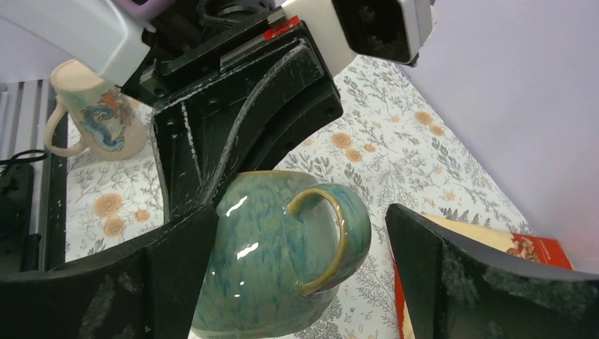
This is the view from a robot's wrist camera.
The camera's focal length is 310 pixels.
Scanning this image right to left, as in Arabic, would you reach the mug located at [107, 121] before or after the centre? after
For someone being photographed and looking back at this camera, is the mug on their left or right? right
